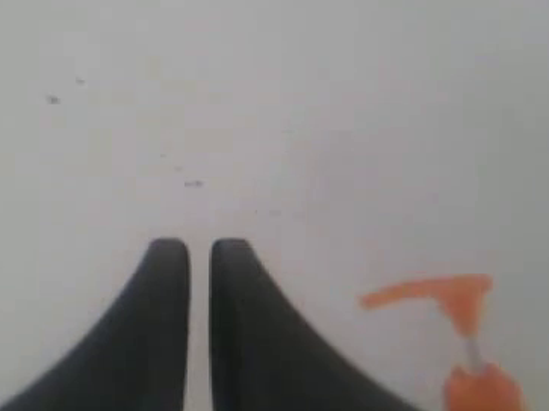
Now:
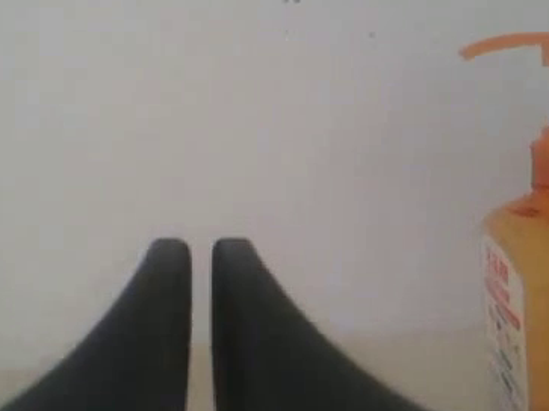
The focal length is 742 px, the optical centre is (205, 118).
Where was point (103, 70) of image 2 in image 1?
[3, 269]
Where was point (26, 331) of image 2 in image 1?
out of view
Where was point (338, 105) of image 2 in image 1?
hidden
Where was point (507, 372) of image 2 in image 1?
out of view
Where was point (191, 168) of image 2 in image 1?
hidden
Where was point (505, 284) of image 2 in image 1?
out of view
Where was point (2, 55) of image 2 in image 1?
out of view
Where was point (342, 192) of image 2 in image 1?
hidden
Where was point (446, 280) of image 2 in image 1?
out of view
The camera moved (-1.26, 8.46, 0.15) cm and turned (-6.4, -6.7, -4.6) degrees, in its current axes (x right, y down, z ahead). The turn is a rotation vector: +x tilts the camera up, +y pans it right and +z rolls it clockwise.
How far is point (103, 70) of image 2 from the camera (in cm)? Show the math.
Same point in image 1: (3, 269)
Lens distortion: small
With the camera's turn undone = (3, 269) rotated by (6.4, 6.7, 4.6) degrees = (88, 169)
Disparity in y = 169 - 70 = 99 px
Pixels from centre = 169 - 118 = 51 px
Depth = (focal length * move down - pixels from centre * move ahead) / disparity = (742 * 8.46 - 51 * 0.15) / 99 = (6277.32 - 7.65) / 99 = 6269.67 / 99 = 63.3 cm
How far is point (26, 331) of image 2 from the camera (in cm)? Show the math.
Same point in image 1: out of view, so can't triangulate
Depth ≈ 68.1 cm
